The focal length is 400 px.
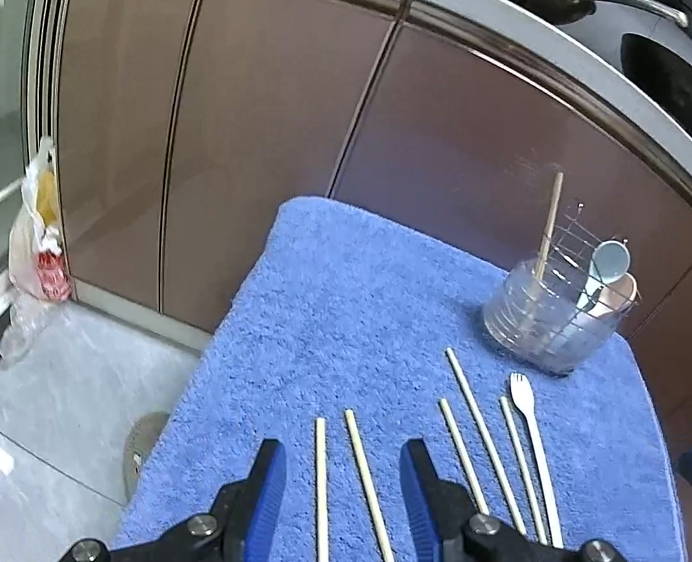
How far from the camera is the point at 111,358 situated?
2.372 feet

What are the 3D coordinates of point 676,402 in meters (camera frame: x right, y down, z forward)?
(0.729, 0.229, 0.615)

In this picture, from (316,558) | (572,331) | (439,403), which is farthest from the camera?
(572,331)

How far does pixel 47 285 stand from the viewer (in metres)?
0.703

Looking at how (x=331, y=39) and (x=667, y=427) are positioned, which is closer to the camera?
(x=331, y=39)

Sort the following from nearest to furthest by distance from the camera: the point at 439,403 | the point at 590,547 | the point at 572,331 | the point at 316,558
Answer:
the point at 590,547 < the point at 316,558 < the point at 439,403 < the point at 572,331

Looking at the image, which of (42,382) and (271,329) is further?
(42,382)

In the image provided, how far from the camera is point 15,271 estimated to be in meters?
0.671

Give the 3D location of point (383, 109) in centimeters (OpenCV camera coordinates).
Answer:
(4.6, -21.5, 46.0)

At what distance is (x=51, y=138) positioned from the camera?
22.51 inches

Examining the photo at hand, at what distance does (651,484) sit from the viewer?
1.061ft

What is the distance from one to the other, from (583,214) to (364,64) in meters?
0.347

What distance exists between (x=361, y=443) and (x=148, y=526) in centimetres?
15.7

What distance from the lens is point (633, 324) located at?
0.549 m

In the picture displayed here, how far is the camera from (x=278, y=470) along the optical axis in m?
0.101

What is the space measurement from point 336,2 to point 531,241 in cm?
40.6

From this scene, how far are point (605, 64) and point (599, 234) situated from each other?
0.800 feet

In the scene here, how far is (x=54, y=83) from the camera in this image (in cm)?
47.8

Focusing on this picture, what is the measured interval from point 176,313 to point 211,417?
55.0 centimetres

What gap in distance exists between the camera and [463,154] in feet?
1.548

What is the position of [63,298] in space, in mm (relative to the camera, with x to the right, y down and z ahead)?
(-651, 14, 750)

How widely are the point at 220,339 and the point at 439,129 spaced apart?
0.357m
